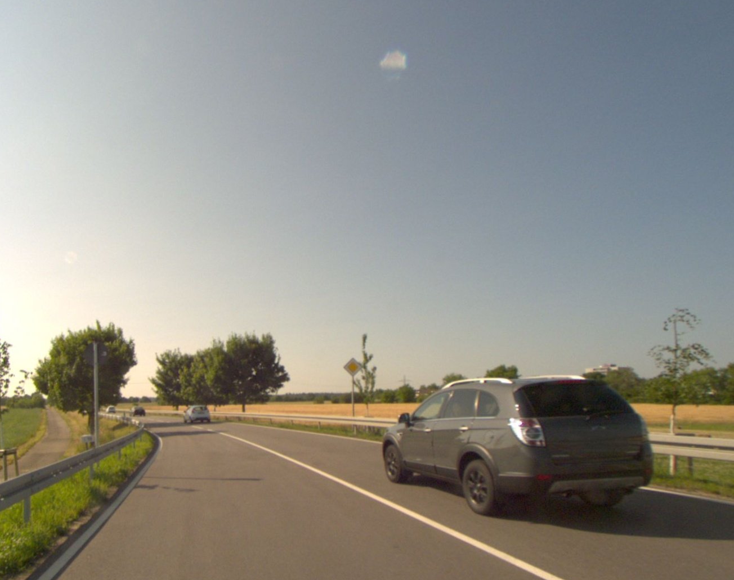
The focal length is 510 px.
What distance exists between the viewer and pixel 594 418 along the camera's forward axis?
5398 mm

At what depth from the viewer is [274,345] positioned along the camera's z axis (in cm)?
4936

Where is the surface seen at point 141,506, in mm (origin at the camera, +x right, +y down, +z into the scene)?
(-3696, 3488, 7451)

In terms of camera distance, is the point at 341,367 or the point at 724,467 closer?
the point at 724,467

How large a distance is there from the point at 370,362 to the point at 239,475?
15.5 m

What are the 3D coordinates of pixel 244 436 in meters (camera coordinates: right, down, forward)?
(-5.56, 6.48, 22.22)

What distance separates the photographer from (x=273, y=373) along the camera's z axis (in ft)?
151

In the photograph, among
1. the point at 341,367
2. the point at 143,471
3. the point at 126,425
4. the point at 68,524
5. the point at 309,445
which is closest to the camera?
the point at 68,524

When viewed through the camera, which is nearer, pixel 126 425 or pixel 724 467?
pixel 724 467

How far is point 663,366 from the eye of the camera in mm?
13103

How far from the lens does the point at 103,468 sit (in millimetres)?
10763

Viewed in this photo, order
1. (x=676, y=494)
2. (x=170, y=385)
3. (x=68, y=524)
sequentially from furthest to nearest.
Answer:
1. (x=170, y=385)
2. (x=68, y=524)
3. (x=676, y=494)

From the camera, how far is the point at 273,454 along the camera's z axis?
15.2 m

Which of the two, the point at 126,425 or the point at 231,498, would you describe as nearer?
the point at 231,498

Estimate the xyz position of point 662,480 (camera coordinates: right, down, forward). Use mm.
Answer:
(2464, 1682, 4992)

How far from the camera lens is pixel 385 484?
32.0 ft

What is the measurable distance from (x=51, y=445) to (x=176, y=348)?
3553cm

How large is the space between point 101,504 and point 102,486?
65.6 inches

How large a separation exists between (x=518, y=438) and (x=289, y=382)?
43.4 m

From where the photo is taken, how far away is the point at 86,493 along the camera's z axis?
7.30m

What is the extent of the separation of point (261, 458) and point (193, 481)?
429 cm

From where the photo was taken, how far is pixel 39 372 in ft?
126

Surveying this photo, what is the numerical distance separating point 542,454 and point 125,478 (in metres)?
8.62
